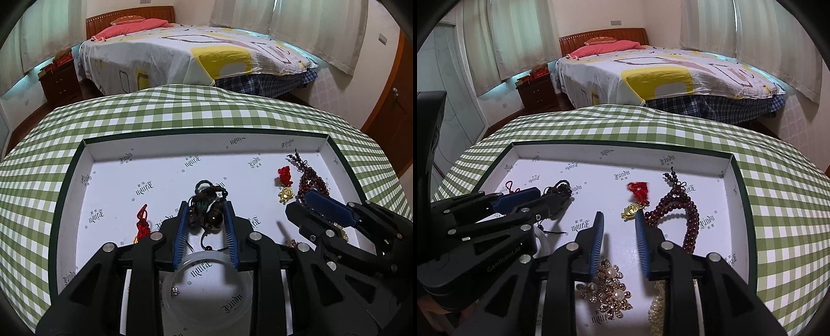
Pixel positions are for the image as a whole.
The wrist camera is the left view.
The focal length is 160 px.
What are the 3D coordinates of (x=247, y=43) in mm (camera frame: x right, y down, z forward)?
(198, -592, 579)

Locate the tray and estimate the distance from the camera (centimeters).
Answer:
(77,165), 12.6 centimeters

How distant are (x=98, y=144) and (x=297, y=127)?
0.295 metres

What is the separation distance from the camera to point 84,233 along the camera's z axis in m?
0.109

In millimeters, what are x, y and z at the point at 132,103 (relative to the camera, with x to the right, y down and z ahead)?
(-128, -109, 238)

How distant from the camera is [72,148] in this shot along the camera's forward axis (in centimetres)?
17.2

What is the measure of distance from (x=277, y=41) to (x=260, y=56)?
1.170m

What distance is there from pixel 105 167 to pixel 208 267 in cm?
15.0

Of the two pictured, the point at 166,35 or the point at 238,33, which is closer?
the point at 166,35

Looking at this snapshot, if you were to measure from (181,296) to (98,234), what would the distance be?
9.2cm

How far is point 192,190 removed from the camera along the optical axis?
0.153 m

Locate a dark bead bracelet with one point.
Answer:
(206, 206)

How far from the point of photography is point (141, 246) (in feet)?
0.225

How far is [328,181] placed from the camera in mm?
175

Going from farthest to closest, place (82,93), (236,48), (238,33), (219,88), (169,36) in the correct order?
(82,93), (238,33), (169,36), (236,48), (219,88)

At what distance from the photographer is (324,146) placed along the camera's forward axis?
0.194 meters

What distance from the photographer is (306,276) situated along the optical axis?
4.6 cm

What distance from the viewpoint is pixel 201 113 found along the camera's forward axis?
22.5cm

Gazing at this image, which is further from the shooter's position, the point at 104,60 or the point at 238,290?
the point at 104,60
